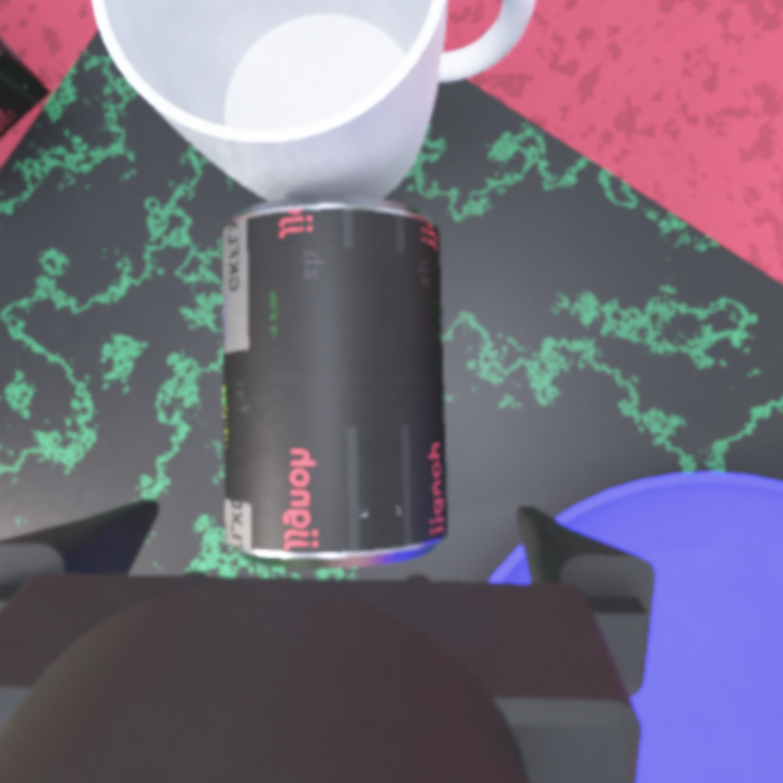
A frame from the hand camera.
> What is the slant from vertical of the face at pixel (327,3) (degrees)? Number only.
9
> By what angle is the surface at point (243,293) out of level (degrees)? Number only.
41
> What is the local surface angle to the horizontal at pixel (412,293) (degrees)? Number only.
50
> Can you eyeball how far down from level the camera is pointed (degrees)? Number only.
86
